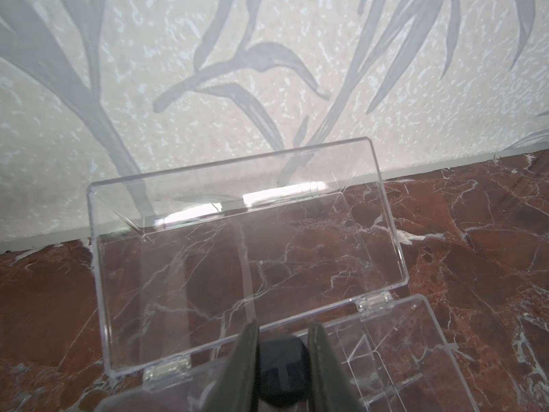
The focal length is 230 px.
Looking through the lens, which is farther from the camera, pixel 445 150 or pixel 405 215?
pixel 445 150

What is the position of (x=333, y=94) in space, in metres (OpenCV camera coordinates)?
(0.080, -0.139, 0.305)

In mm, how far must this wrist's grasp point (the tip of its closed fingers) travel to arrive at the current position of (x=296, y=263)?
171

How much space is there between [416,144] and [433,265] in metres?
0.222

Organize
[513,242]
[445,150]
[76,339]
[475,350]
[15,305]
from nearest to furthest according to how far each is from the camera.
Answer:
[475,350], [76,339], [15,305], [513,242], [445,150]

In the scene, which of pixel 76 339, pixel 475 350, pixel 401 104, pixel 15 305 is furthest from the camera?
pixel 401 104

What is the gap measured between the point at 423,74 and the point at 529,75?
21.1 centimetres

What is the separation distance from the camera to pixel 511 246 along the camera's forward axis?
0.894 feet

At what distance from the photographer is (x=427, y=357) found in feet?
0.652

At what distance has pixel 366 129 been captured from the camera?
13.79 inches

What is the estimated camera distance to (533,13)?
0.295 meters

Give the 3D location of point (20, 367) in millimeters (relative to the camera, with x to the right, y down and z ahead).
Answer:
(-220, 131, 209)

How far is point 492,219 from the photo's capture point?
301mm

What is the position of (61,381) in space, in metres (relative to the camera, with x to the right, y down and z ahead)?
(-0.177, 0.137, 0.200)

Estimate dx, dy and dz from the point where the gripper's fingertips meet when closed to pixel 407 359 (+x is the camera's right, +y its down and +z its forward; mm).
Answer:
(113, 76, 103)

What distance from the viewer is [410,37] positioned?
0.280 metres

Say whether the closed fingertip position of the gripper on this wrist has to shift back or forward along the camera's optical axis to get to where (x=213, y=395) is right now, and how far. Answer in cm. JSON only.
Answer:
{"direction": "back", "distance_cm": 3.4}

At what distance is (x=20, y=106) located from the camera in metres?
0.240

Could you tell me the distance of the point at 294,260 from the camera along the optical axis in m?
0.267

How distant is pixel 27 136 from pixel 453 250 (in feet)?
1.626

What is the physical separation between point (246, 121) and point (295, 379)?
27.7 centimetres

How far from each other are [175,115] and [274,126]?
123 mm

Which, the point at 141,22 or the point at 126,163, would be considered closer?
the point at 141,22

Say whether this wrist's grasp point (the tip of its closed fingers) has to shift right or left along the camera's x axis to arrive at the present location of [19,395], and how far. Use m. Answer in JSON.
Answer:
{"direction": "left", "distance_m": 0.210}

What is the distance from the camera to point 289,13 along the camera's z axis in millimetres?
239

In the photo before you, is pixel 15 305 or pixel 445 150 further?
pixel 445 150
